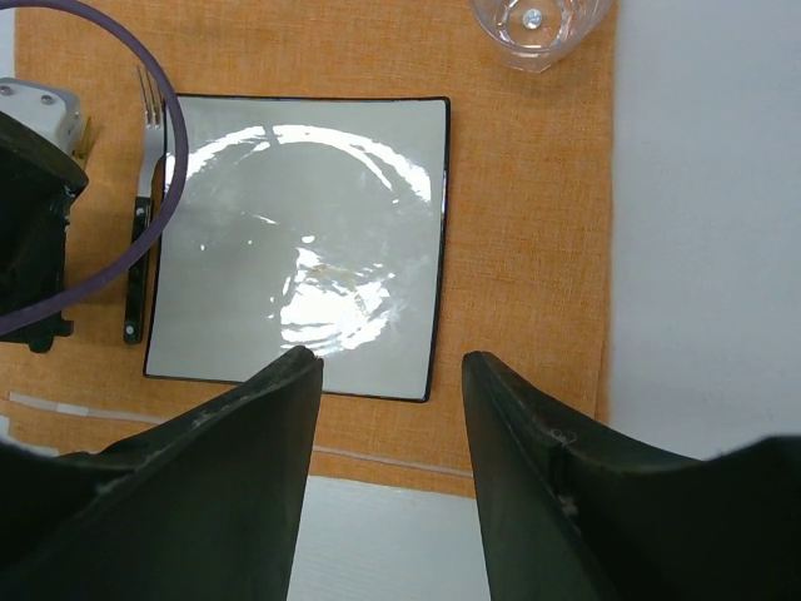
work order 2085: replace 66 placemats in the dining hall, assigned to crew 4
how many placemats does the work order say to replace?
66 placemats
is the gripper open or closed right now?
it's open
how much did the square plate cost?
can't tell from the photo
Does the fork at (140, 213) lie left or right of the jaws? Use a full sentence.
To center on the fork at (140, 213), the arm must translate left.
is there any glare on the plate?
yes, bright white reflections
